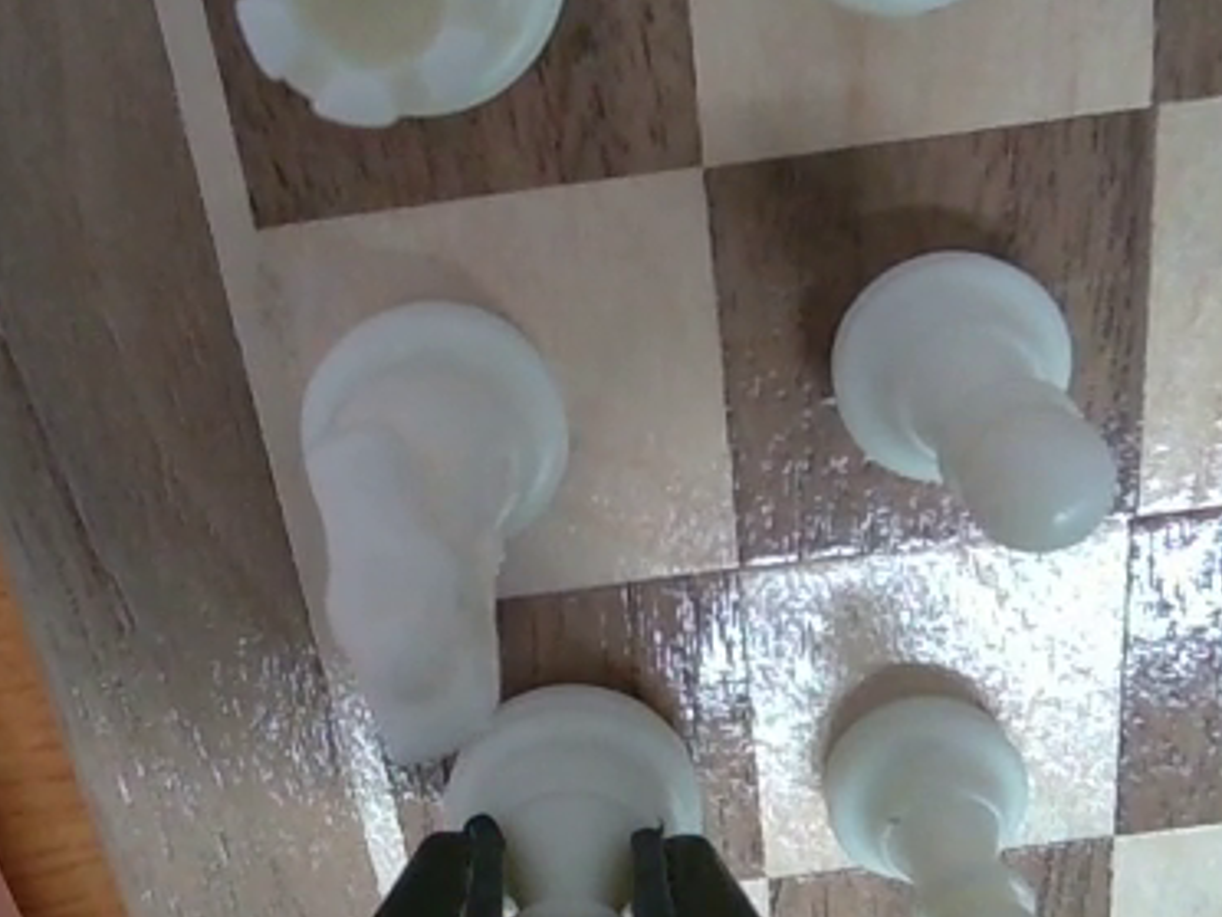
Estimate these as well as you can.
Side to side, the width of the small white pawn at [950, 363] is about 1.4 centimeters.
